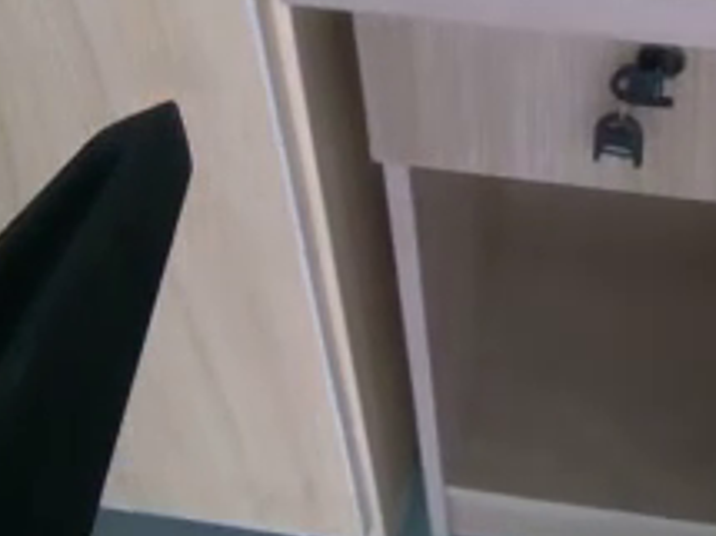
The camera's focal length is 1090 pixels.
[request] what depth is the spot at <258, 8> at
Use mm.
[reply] 482
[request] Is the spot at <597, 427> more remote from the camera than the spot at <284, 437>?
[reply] Yes.
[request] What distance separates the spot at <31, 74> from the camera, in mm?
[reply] 548
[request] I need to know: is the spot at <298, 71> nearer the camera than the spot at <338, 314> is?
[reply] Yes.
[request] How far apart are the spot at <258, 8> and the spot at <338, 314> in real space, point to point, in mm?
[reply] 238
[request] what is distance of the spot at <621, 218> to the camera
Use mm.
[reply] 1016
